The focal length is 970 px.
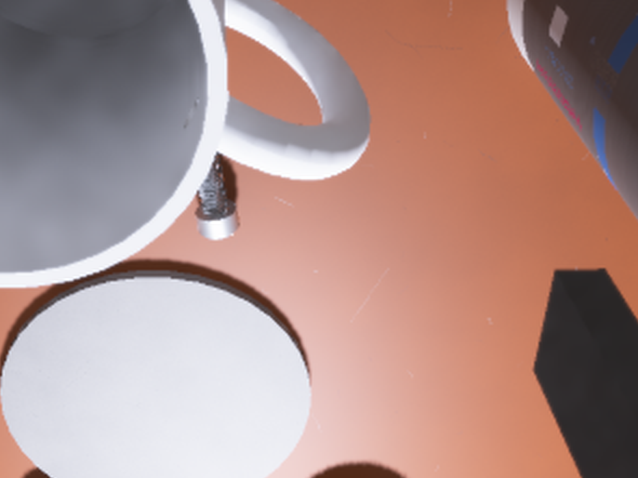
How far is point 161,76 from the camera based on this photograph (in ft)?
0.685

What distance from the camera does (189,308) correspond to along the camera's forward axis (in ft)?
0.995

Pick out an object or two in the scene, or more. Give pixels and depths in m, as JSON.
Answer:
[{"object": "mug", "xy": [11, 22], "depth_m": 0.246}, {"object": "coaster", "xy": [156, 390], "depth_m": 0.321}, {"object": "bolt", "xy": [215, 206], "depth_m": 0.277}]

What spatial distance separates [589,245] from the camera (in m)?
0.309

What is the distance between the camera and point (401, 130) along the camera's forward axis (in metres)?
0.281

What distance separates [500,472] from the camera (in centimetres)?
36.2

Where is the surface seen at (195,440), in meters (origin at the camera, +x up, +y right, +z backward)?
(-0.070, -0.043, -0.335)

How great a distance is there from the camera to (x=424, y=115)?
279 millimetres

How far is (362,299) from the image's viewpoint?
31.3 centimetres

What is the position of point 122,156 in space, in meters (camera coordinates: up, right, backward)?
(0.016, -0.039, -0.188)

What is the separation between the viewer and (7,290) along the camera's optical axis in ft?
0.978
